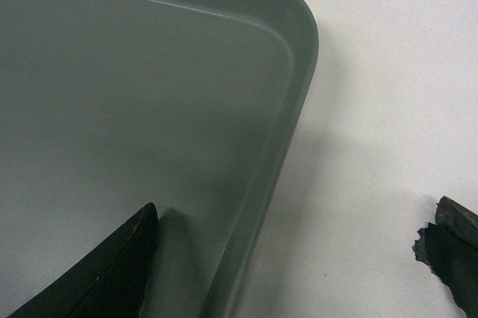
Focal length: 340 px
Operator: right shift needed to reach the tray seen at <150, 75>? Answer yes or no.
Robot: No
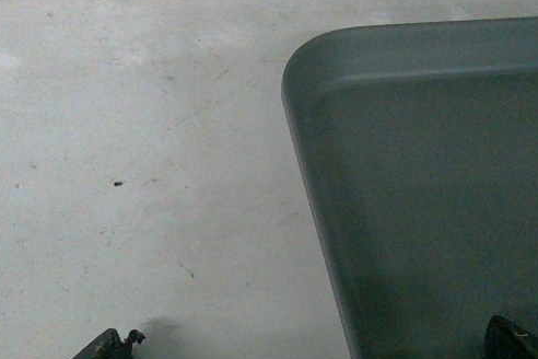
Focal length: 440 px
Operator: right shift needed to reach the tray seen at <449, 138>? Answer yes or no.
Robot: Yes
